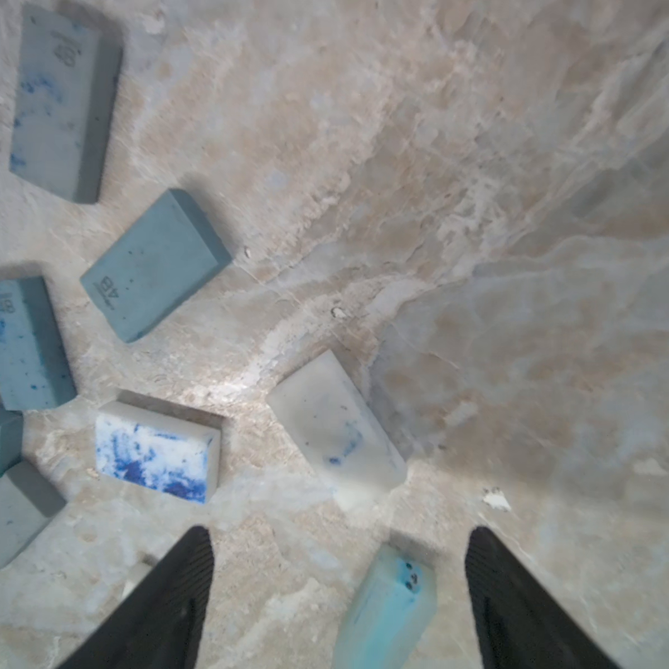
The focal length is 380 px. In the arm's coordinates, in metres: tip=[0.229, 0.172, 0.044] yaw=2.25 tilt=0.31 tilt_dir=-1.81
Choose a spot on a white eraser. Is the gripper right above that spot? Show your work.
White eraser: at (334, 428)
Going straight down, the gripper lands at: (360, 490)
Offset right in the picture ≈ -0.009 m
Offset up in the picture ≈ 0.020 m
Picture right, in the arm's axes = (cos(yaw), sin(yaw)) = (cos(2.25), sin(2.25)) = (-0.628, 0.778)
Picture up, in the arm's axes = (-sin(yaw), cos(yaw)) = (-0.778, -0.628)
Move = offset right × picture right + offset up × picture up = -0.009 × (-0.628, 0.778) + 0.020 × (-0.778, -0.628) = (-0.010, -0.020) m
New position = tip + move = (0.229, 0.172) + (-0.010, -0.020) = (0.219, 0.152) m
Distance to move = √((-0.010)² + (-0.020)²) = 0.022 m
Lined up (within 0.02 m)? 0.022 ≥ 0.02, so no
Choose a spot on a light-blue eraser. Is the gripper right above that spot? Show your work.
Light-blue eraser: at (387, 608)
Going straight down, the gripper lands at: (360, 490)
Offset right in the picture ≈ 0.009 m
Offset up in the picture ≈ -0.038 m
Picture right, in the arm's axes = (cos(yaw), sin(yaw)) = (cos(2.25), sin(2.25)) = (-0.628, 0.778)
Picture up, in the arm's axes = (-sin(yaw), cos(yaw)) = (-0.778, -0.628)
Move = offset right × picture right + offset up × picture up = 0.009 × (-0.628, 0.778) + (-0.038) × (-0.778, -0.628) = (0.024, 0.031) m
New position = tip + move = (0.229, 0.172) + (0.024, 0.031) = (0.253, 0.203) m
Distance to move = √(0.024² + 0.031²) = 0.039 m
Lined up (within 0.02 m)? 0.039 ≥ 0.02, so no
